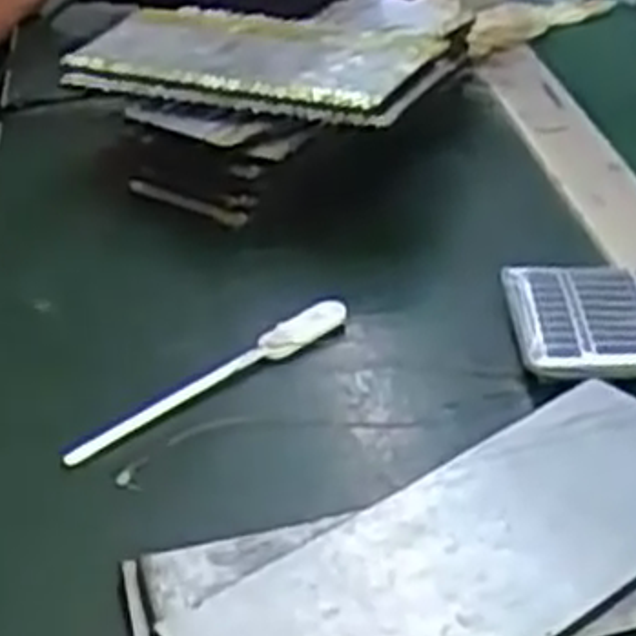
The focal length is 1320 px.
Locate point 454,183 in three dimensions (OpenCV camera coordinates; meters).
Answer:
(0.072, -0.072, 0.706)

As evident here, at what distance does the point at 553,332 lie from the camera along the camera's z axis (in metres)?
0.560

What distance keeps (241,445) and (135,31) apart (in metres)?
0.324

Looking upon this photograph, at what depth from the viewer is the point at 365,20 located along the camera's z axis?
73.5 centimetres

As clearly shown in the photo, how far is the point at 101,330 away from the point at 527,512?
23.1 cm

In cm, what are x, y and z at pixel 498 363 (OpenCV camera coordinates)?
(7.4, 1.9, 55.7)

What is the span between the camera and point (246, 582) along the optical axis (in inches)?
17.01

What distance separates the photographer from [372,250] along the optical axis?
0.633 metres

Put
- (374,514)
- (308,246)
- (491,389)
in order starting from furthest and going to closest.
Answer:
(308,246) > (491,389) > (374,514)

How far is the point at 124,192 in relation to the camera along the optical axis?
699mm

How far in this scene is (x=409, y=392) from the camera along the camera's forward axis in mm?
545

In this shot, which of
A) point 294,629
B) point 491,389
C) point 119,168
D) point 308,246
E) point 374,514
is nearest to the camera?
point 294,629

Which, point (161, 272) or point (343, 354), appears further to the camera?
point (161, 272)

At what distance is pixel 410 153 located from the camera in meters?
0.711

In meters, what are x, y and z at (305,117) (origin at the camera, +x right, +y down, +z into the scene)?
(-0.006, -0.098, 0.645)

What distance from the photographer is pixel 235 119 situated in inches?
25.74

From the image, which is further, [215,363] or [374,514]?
[215,363]

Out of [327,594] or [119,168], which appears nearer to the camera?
[327,594]

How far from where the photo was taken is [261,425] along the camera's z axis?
0.528 meters

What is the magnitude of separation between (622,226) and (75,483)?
293mm

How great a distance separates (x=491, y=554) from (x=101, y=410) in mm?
175

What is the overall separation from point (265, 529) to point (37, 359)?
0.557ft

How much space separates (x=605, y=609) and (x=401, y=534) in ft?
0.224
